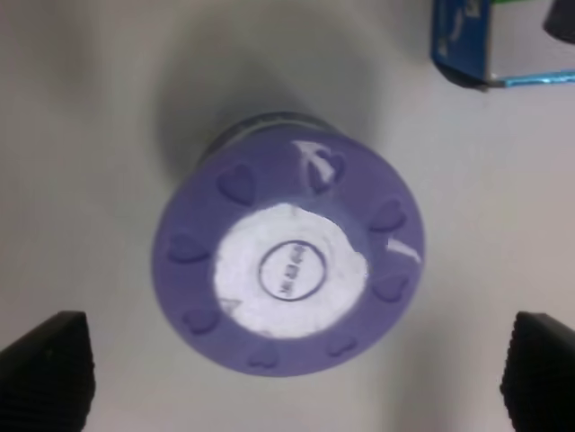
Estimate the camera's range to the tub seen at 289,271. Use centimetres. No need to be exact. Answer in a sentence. The depth at the tub seen at 289,271 is 14 centimetres.
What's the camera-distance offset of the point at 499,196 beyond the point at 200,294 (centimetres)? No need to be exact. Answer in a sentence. The point at 499,196 is more remote from the camera than the point at 200,294 by 6 centimetres.
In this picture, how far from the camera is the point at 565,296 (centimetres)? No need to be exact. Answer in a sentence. The point at 565,296 lies at roughly 23 centimetres from the camera.
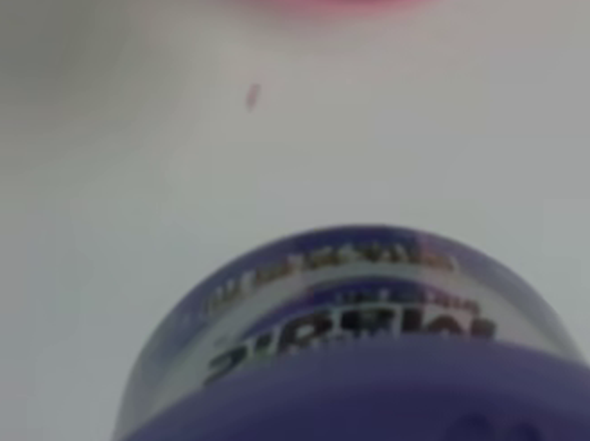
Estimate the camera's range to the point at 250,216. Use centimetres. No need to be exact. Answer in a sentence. The depth at the point at 250,216 is 30 centimetres.
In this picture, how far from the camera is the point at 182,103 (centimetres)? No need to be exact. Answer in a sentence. The point at 182,103 lies at roughly 30 centimetres from the camera.
